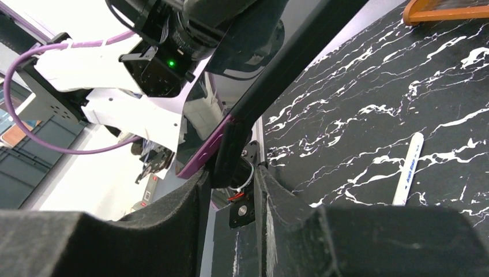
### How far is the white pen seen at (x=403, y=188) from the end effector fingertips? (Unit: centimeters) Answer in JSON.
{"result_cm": 24.0}

